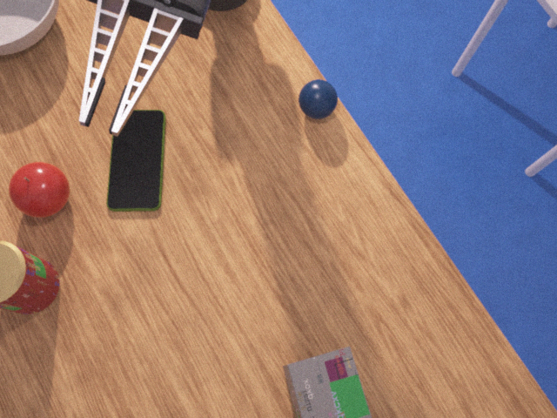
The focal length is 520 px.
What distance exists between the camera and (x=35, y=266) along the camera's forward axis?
62.0 cm

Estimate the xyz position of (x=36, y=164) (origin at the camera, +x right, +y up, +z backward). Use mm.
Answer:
(-318, 59, -681)

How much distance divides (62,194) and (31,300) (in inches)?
5.57

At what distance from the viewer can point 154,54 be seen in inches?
14.99

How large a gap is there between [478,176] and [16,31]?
1.23 meters

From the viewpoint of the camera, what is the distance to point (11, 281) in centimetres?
58.4

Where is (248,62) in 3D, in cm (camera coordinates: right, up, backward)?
(-4.6, 22.7, -80.1)

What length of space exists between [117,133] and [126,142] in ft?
1.33

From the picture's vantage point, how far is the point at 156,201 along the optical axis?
0.72 m

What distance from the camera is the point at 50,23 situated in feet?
2.48

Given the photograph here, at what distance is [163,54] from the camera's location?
1.247ft

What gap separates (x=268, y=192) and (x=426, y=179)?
35.05 inches

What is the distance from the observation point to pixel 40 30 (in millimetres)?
744

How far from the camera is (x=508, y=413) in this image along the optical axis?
65.5 centimetres

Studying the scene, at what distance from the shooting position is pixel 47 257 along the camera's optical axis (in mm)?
704

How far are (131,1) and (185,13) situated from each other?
40 mm

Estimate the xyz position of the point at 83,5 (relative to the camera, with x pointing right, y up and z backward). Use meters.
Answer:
(-0.311, 0.324, -0.826)

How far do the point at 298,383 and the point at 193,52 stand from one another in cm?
53.4
